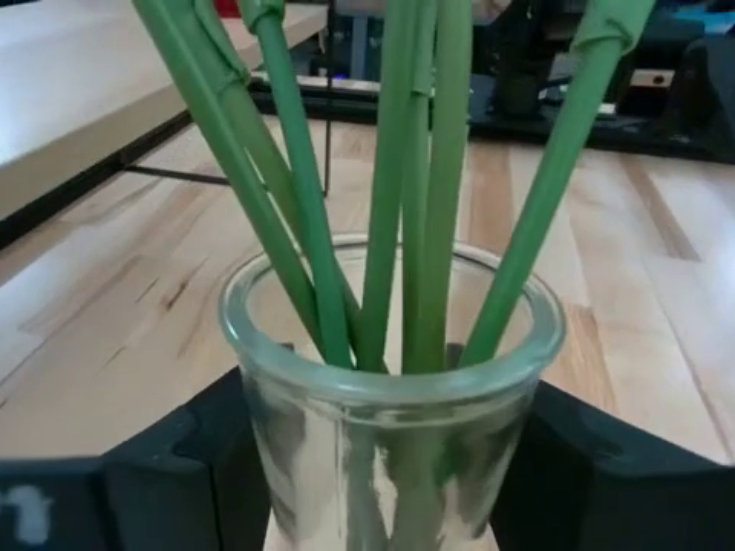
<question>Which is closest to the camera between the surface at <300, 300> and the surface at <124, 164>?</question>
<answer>The surface at <300, 300></answer>
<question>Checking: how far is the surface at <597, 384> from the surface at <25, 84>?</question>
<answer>29.5 centimetres</answer>
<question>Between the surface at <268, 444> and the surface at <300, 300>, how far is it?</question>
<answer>2.2 centimetres</answer>
